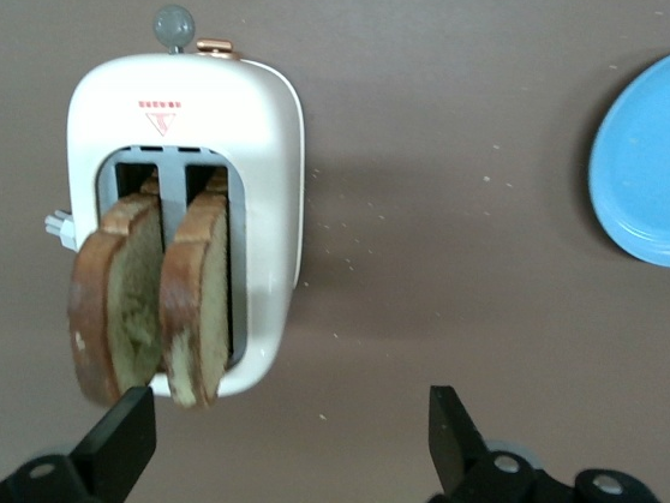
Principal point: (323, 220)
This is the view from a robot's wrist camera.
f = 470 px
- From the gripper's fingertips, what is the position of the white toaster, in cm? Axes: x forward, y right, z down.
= (10.6, -7.2, -10.0)
